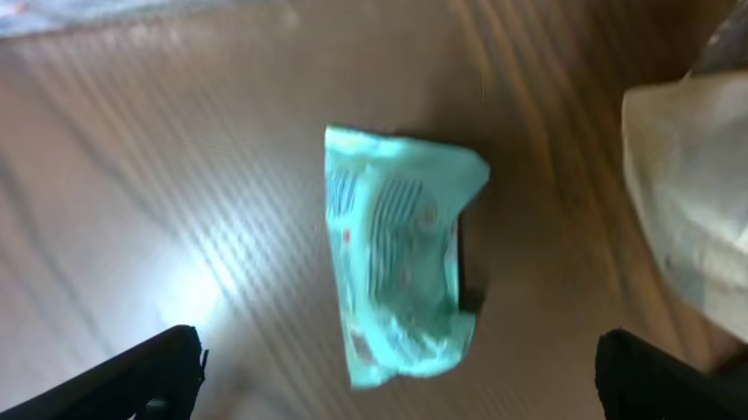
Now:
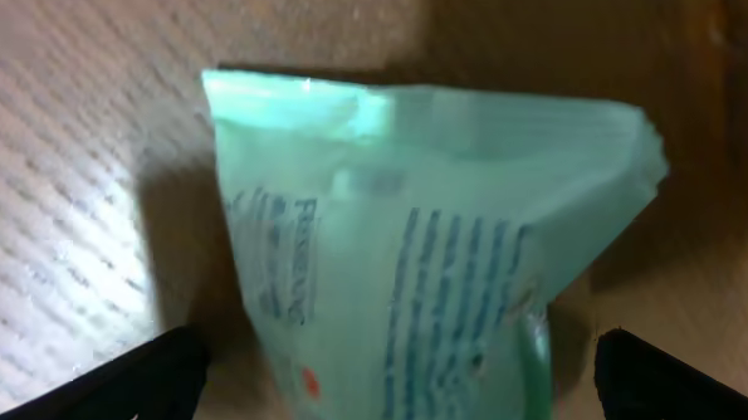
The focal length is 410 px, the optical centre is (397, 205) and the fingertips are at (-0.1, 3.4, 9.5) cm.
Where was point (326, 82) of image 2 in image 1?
[369, 135]
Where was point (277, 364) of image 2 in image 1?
[334, 236]
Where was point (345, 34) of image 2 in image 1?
[384, 119]
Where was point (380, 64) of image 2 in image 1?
[393, 131]
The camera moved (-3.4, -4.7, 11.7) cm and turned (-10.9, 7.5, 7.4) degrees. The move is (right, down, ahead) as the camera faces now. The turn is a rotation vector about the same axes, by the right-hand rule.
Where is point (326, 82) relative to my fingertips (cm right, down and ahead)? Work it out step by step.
Same point in image 1: (369, 135)
Lens distortion: small
Corrected for the turn = (369, 135) rotated by (10.9, -7.5, -7.4) degrees = (297, 57)
Parallax in x = 297 − 326 = -29 px
Pixels from centre = 297 − 397 = -100 px
Depth = (focal length × move right − pixels from centre × move ahead) ÷ parallax = (410 × (-3.4) − (-100) × 11.7) ÷ (-29) = (-1394 − (-1170)) ÷ (-29) = -224 ÷ (-29) = 7.7 cm
Right of the camera = (x − centre x) × depth ÷ focal length = (326 − 397) × 7.7 ÷ 410 = -1.3 cm
Down from the camera = (y − centre y) × depth ÷ focal length = (82 − 205) × 7.7 ÷ 410 = -2.3 cm
Offset = (right, down, depth) − fingertips = (-1.3, -2.3, 7.7) − (-0.1, 3.4, 9.5) = (-1.2, -5.7, -1.8) cm
Would the fingertips close on that exact spot? no
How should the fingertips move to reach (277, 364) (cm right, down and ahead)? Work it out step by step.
Same point in image 1: (334, 236)
Lens distortion: small
Corrected for the turn = (334, 236) rotated by (10.9, -7.5, -7.4) degrees = (277, 169)
Parallax in y = 169 − 364 = -195 px
Pixels from centre = 169 − 205 = -36 px
Depth = (focal length × move down − pixels from centre × move ahead) ÷ parallax = (410 × (-4.7) − (-36) × 11.7) ÷ (-195) = (-1927 − (-421.2)) ÷ (-195) = -1505.8 ÷ (-195) = 7.7 cm
Right of the camera = (x − centre x) × depth ÷ focal length = (277 − 397) × 7.7 ÷ 410 = -2.3 cm
Down from the camera = (y − centre y) × depth ÷ focal length = (364 − 205) × 7.7 ÷ 410 = 3.0 cm
Offset = (right, down, depth) − fingertips = (-2.3, 3.0, 7.7) − (-0.1, 3.4, 9.5) = (-2.2, -0.4, -1.8) cm
Would the fingertips close on that exact spot? maybe
